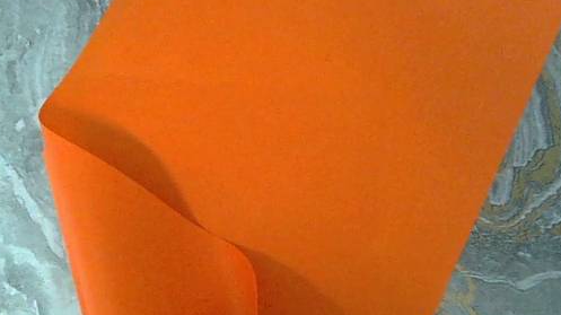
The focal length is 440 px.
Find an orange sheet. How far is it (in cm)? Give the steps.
Position in the image: (281, 120)
Opposite edges: (47, 162), (499, 162)
Span in the image = 499 − 47 = 452 px
True span ≈ 10.4 cm
Distance = focal length × true span / span in the image = 440 × 10.4 / 452 = 10.1 cm
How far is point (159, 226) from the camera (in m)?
0.100
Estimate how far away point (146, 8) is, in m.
0.109
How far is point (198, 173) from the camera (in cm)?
10.2
